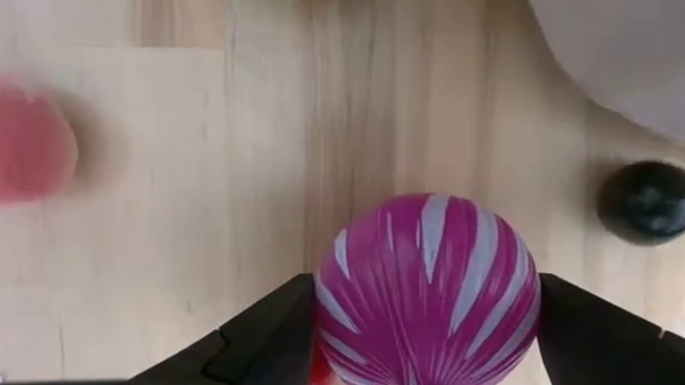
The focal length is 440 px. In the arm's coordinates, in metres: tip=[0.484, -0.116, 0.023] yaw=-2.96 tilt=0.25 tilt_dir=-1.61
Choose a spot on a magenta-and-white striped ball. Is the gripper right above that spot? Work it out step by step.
Magenta-and-white striped ball: pixel (427, 276)
Going straight down, the gripper lands at: (437, 292)
Offset right in the picture: about -0.005 m
Offset up in the picture: about 0.010 m
Picture right, in the arm's axes = (cos(yaw), sin(yaw)) = (cos(-2.96), sin(-2.96)) = (-0.984, -0.181)
Picture up, in the arm's axes = (-sin(yaw), cos(yaw)) = (0.181, -0.984)
Move = offset right * picture right + offset up * picture up = -0.005 * (-0.984, -0.181) + 0.010 * (0.181, -0.984) = (0.007, -0.009) m
Target = tip + move = (0.484, -0.116) + (0.007, -0.009) = (0.491, -0.125) m
Distance to move = sqrt(0.007^2 + (-0.009)^2) = 0.011 m
Lined up (within 0.02 m)? 0.011 < 0.02, so yes
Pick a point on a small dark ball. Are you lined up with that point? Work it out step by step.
Small dark ball: pixel (650, 199)
Going straight down, the gripper lands at: (437, 292)
Offset right in the picture: about 0.058 m
Offset up in the picture: about 0.023 m
Picture right, in the arm's axes = (cos(yaw), sin(yaw)) = (cos(-2.96), sin(-2.96)) = (-0.984, -0.181)
Picture up, in the arm's axes = (-sin(yaw), cos(yaw)) = (0.181, -0.984)
Move = offset right * picture right + offset up * picture up = 0.058 * (-0.984, -0.181) + 0.023 * (0.181, -0.984) = (-0.053, -0.033) m
Target = tip + move = (0.484, -0.116) + (-0.053, -0.033) = (0.431, -0.149) m
Distance to move = sqrt((-0.053)^2 + (-0.033)^2) = 0.062 m
Lined up (within 0.02 m)? 0.062 >= 0.02, so no
